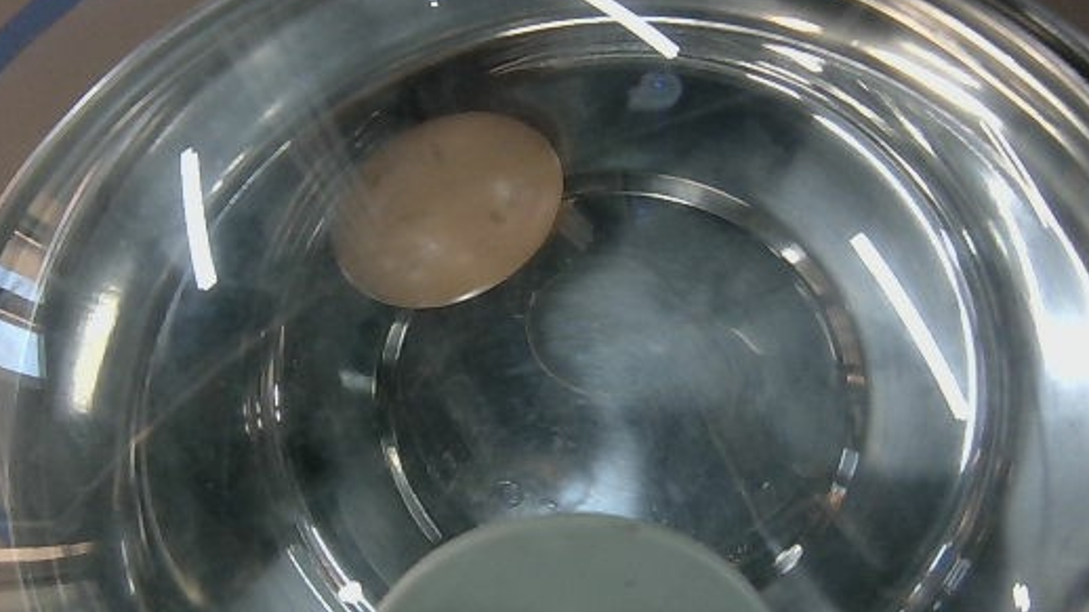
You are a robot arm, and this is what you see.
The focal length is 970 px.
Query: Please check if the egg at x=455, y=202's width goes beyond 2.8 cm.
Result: Yes.
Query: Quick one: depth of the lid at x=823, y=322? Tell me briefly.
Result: Maybe 26.0 cm.
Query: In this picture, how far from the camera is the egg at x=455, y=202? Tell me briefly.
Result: Somewhere near 22.7 cm.
